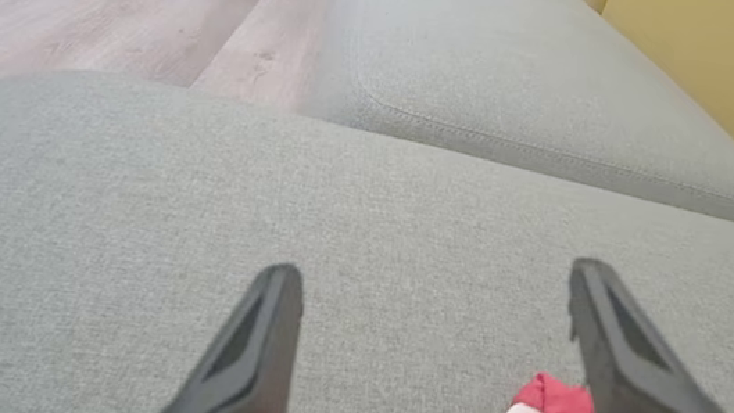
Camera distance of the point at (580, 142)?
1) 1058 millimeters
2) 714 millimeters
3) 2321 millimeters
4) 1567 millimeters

2

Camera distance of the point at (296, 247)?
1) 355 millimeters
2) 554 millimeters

1

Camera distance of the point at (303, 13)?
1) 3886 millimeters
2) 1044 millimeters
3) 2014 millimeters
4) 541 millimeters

3

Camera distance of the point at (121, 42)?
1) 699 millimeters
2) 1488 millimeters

2

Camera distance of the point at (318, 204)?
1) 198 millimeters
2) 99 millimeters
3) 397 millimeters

3

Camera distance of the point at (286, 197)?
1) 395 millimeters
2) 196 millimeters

1

